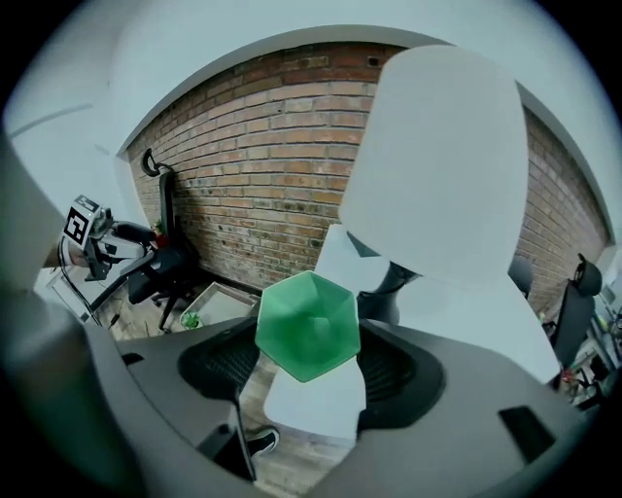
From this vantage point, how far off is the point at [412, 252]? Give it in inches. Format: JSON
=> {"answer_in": 3.4}
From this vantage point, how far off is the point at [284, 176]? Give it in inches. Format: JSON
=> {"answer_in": 23.3}
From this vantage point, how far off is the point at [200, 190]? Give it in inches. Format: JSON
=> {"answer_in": 30.0}
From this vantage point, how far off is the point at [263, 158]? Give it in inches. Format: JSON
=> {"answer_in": 22.4}
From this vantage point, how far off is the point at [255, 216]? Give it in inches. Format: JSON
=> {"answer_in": 29.5}
